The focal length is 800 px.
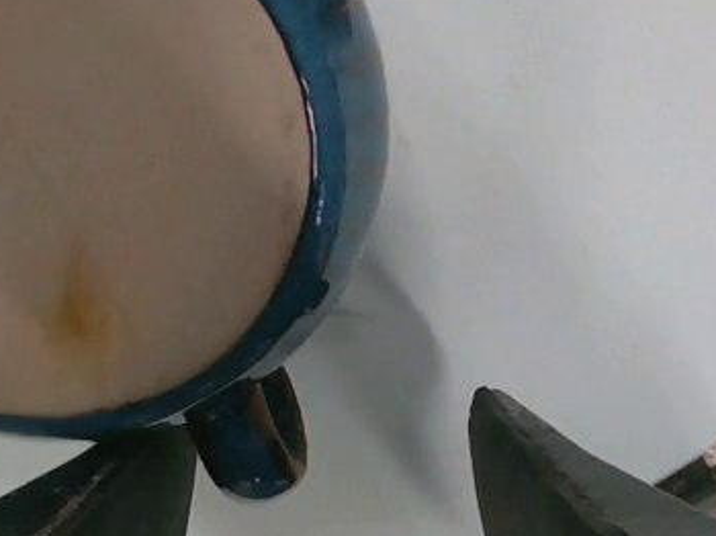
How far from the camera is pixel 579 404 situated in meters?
0.176

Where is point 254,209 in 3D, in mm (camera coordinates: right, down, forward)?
(-12, -6, 90)

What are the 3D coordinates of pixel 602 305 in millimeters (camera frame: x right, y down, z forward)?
(51, 8, 169)

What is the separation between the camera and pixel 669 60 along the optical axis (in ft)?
0.511

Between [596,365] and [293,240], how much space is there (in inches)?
4.09

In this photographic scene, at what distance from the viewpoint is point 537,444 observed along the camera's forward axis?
4.38 inches

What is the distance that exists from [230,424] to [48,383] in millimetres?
34

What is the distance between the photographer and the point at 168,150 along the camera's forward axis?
87mm

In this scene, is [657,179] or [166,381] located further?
[657,179]

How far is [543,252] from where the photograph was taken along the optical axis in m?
0.164

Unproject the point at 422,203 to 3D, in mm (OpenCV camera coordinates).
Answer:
(12, -12, 158)

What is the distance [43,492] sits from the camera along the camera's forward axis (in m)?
0.094

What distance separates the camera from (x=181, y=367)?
0.311 ft

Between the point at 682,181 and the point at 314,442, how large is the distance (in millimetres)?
93

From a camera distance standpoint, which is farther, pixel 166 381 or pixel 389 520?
pixel 389 520

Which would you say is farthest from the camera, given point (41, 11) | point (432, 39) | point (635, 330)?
point (635, 330)

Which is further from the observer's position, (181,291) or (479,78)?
(479,78)

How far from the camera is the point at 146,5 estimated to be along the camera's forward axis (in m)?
0.082

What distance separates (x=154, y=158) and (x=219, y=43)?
0.046 feet

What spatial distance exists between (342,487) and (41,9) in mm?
123

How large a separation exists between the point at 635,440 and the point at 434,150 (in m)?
0.082

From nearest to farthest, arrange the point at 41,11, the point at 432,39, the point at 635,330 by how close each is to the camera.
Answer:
the point at 41,11, the point at 432,39, the point at 635,330

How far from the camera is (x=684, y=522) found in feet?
0.278
